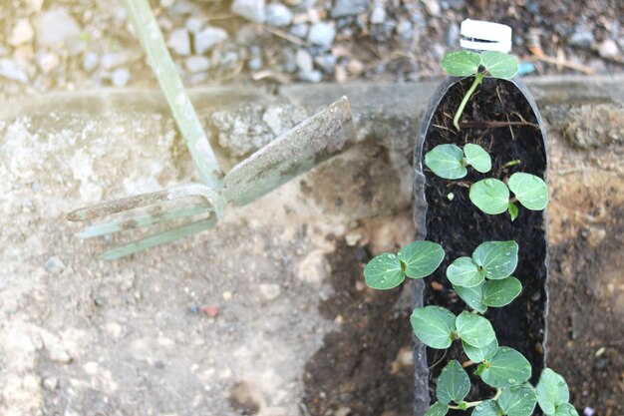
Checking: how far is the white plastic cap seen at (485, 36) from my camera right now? ~70.7cm
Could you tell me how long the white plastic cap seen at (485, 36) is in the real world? ~3.3cm
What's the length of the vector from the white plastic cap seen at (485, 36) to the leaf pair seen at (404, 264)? ~15.5cm
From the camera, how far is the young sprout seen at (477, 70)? ~70.9cm
